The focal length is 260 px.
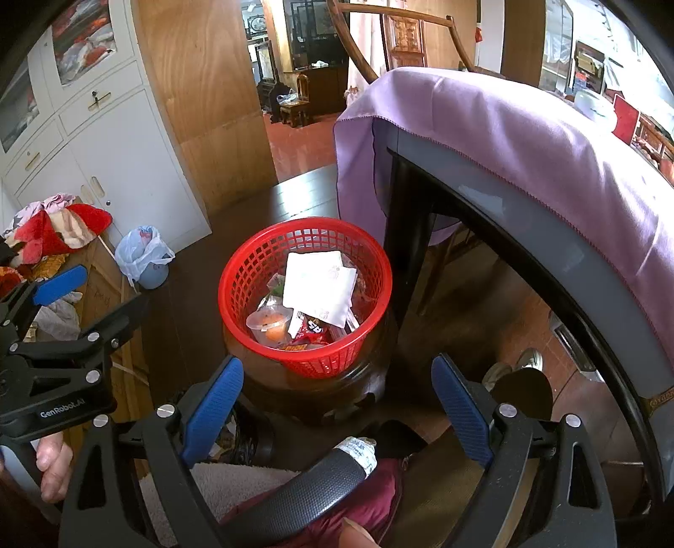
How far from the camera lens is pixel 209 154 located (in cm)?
122.7

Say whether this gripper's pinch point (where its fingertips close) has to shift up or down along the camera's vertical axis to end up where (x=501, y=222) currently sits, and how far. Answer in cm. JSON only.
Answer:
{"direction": "up", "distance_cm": 10.2}

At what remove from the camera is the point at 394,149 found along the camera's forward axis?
12.23 inches

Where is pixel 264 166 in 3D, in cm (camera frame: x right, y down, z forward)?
(-48.2, -78.4, 149.8)

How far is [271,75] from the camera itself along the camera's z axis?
2582 millimetres

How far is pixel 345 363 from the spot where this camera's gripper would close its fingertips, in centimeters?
26.6

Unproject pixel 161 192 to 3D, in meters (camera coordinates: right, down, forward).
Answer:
(-0.815, -0.439, 0.927)

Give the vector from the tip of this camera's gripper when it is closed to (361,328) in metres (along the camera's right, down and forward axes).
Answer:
(0.022, 0.004, 0.129)

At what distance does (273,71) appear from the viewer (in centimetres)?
251.8

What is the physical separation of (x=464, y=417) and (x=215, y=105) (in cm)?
160.0

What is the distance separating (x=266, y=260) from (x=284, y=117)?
10.444 ft

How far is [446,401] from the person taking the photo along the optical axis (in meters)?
0.094

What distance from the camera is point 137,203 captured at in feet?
2.867

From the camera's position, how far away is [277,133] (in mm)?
2422

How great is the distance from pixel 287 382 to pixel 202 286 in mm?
836

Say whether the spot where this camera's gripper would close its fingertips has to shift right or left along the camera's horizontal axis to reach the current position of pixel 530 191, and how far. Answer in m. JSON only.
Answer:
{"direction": "right", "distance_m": 0.164}

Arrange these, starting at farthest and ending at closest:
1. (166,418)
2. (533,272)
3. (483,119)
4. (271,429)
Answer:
(271,429) > (533,272) > (483,119) > (166,418)

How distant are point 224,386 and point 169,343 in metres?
1.036

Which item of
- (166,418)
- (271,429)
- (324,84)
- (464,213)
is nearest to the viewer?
(166,418)

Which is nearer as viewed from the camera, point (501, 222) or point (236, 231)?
point (501, 222)

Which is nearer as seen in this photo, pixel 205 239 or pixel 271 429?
pixel 271 429

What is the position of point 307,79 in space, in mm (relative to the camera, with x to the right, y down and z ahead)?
(-371, -2438, 2306)

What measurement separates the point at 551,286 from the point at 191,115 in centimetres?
160.0

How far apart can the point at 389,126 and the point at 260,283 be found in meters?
0.293

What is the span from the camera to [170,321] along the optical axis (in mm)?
942

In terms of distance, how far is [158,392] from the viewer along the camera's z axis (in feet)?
2.477

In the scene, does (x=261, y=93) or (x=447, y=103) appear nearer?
(x=447, y=103)
